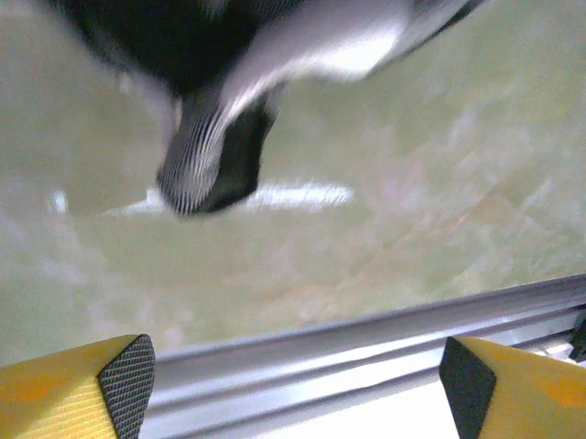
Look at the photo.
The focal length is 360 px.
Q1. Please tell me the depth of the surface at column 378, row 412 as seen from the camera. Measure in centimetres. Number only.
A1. 26.6

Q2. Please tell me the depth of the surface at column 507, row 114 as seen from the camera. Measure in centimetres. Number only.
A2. 17.6

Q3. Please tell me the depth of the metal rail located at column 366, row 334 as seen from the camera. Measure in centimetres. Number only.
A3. 21.6

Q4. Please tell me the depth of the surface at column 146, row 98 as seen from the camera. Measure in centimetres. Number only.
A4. 11.5

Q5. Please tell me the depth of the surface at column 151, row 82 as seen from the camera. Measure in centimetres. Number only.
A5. 11.0

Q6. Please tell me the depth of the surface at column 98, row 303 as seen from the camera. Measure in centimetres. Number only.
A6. 14.3

